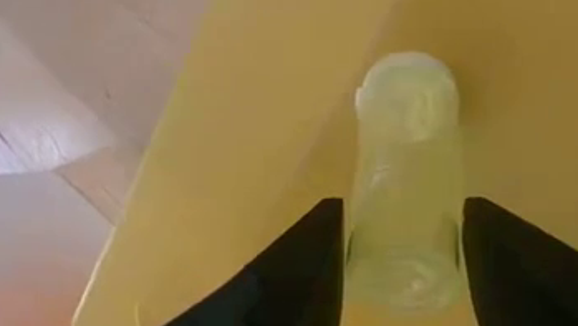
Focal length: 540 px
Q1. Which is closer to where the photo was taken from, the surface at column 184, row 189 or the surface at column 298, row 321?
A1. The surface at column 298, row 321

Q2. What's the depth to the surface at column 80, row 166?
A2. Around 25.2 cm

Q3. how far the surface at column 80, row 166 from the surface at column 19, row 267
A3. Around 6.2 cm

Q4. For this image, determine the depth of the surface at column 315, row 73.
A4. Around 17.2 cm

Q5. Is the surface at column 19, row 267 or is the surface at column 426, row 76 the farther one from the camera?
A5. The surface at column 19, row 267

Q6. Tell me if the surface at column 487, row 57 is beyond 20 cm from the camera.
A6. No

